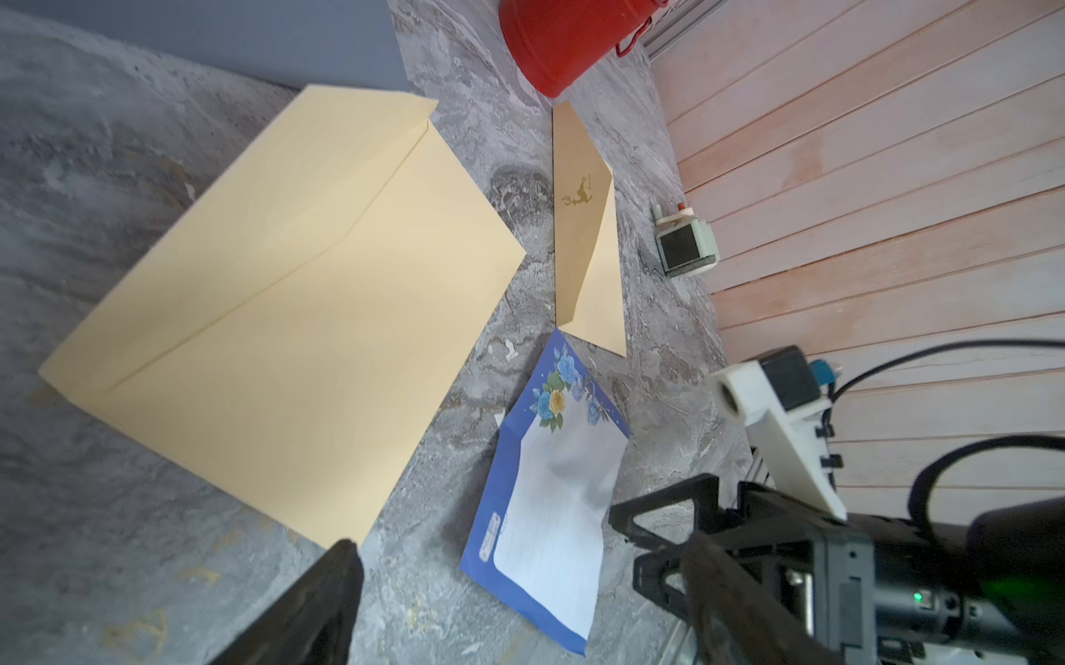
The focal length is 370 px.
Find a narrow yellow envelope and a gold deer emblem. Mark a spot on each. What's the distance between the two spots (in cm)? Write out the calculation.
Narrow yellow envelope: at (585, 254), depth ≈ 29.9 cm
Gold deer emblem: at (581, 194), depth ≈ 31.8 cm
Gap across the image ≈ 5.2 cm
Depth gap = 31.8 - 29.9 = 1.9 cm
Distance = √(gap across the image² + depth gap²) = √(5.2² + 1.9²) = 5.5 cm
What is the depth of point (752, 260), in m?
0.643
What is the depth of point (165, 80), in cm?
14.8
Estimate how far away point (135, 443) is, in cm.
12.3
